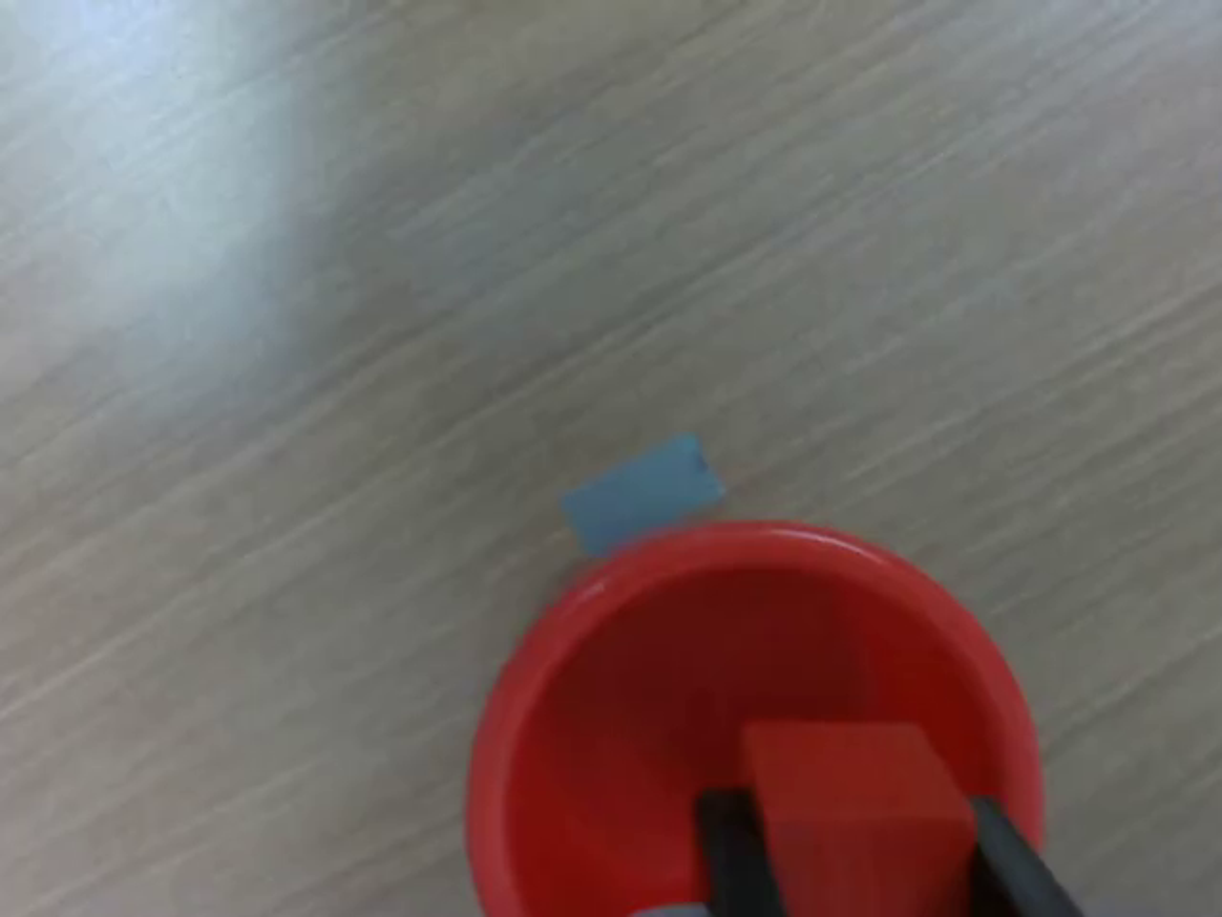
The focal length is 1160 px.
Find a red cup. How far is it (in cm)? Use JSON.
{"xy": [711, 629], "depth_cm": 25.9}
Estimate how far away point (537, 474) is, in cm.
26.2
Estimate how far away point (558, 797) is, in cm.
24.5
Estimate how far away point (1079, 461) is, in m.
0.27
